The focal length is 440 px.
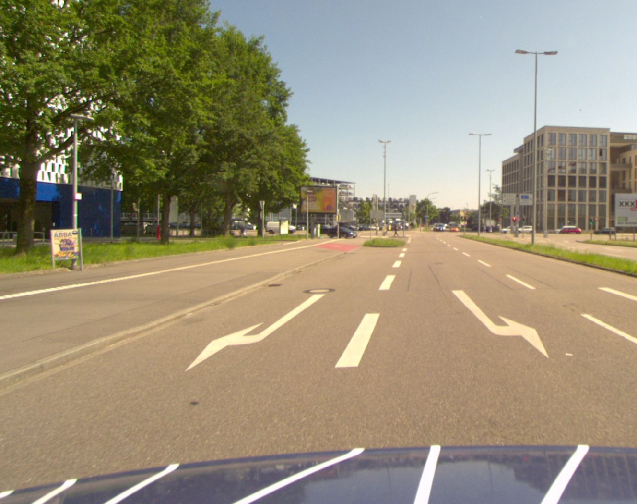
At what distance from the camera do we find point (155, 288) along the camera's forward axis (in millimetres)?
12610

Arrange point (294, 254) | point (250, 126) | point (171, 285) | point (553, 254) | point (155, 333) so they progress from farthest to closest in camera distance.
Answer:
point (250, 126) > point (294, 254) > point (553, 254) > point (171, 285) > point (155, 333)

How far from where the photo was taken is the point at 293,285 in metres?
13.6

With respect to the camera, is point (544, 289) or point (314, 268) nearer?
point (544, 289)

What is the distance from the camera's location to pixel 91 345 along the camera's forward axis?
23.7ft

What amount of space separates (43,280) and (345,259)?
40.5 feet

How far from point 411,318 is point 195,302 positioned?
5.03m

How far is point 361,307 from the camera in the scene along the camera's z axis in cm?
932

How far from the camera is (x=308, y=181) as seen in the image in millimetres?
52064

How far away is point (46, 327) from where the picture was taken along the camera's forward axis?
8389mm

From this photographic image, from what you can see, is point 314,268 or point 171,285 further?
point 314,268

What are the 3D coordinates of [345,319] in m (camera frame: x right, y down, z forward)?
(0.60, 1.23, 8.29)

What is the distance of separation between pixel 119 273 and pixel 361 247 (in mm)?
20420

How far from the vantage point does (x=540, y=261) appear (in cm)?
1729

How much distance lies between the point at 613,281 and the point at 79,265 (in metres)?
15.6

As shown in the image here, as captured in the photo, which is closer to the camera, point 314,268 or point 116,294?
point 116,294

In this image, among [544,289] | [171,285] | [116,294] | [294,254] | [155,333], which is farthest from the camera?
[294,254]

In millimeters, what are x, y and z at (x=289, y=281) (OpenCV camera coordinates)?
(-679, 905, 14468)

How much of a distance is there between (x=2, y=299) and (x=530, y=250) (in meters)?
21.7

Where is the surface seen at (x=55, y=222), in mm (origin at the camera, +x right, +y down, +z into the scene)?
(-20437, -2637, 43234)

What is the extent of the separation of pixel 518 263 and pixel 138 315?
45.6 ft

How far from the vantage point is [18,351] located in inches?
274

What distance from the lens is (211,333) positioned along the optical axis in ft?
26.3
